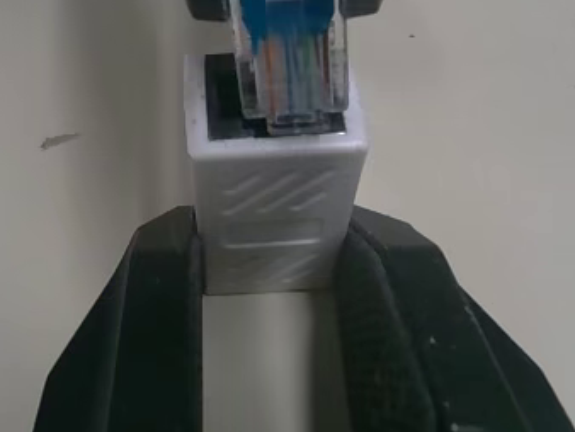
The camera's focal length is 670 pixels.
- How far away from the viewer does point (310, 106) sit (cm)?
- about 7.3 centimeters
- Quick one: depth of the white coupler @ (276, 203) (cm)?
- about 8.2 centimeters
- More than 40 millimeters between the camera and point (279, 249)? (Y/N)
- Y
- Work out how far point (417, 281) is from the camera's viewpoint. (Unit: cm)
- about 7.6 centimeters
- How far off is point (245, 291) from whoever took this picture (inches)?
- about 4.0 inches
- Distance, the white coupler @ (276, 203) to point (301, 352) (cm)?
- about 2.6 centimeters
